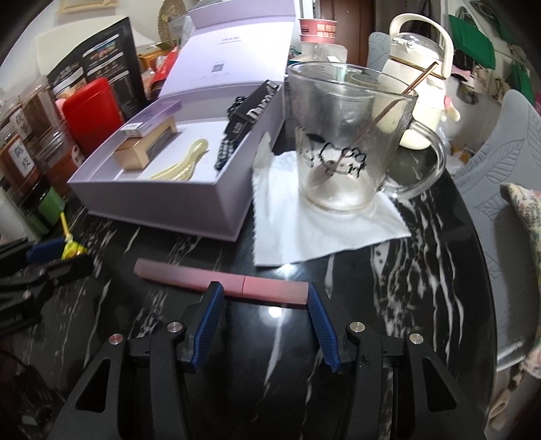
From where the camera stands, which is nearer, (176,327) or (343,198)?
(176,327)

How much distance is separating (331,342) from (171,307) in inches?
4.41

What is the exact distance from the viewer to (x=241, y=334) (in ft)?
0.39

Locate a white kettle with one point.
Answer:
[419,88]

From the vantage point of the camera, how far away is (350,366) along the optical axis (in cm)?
6.3

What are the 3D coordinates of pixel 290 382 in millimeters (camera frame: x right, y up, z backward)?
(14, -90, -99)

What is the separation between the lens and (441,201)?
6.60 inches

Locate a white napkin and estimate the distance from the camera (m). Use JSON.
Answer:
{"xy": [314, 230], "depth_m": 0.158}

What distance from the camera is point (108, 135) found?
253mm

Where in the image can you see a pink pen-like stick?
(223, 283)

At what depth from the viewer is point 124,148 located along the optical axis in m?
0.21

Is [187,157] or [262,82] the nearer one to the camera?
[187,157]

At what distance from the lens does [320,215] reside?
16.5cm

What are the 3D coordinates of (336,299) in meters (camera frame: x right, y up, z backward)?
(0.047, -0.045, -0.127)

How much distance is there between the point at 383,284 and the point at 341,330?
0.242ft

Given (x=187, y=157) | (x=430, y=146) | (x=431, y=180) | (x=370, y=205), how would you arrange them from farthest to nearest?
(x=430, y=146)
(x=187, y=157)
(x=370, y=205)
(x=431, y=180)

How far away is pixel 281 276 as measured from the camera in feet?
0.46

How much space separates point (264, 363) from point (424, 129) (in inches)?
7.02

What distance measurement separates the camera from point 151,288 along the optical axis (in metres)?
0.14

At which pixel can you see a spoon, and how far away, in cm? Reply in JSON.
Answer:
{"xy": [322, 174], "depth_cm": 13.5}

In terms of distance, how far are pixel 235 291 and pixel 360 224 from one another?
11.0 cm
